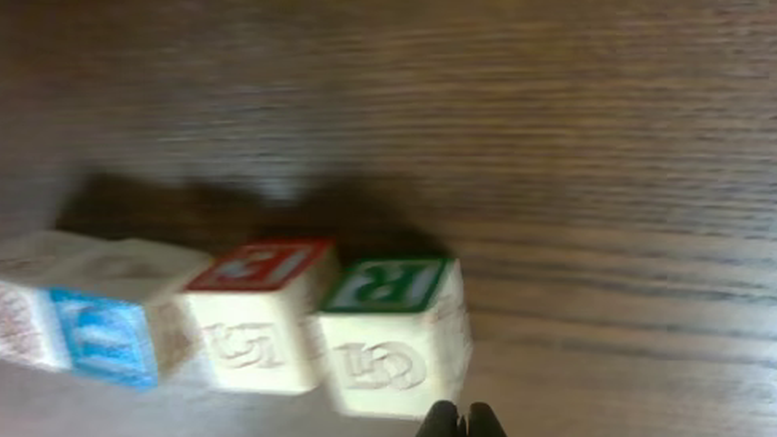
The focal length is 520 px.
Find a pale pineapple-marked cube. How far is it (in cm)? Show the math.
Pixel: (8, 318)
Edge pixels: (8, 359), (37, 232)
Size in the image = sqrt((37 - 8)^2 + (359 - 232)^2) = 130 px
Physical size: about 3.9 cm
Depth = focal length * physical size / size in the image = 520 * 3.9 / 130 = 15.6 cm
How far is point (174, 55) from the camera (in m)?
0.133
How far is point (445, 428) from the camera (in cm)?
8.0
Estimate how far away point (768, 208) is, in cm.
11.8
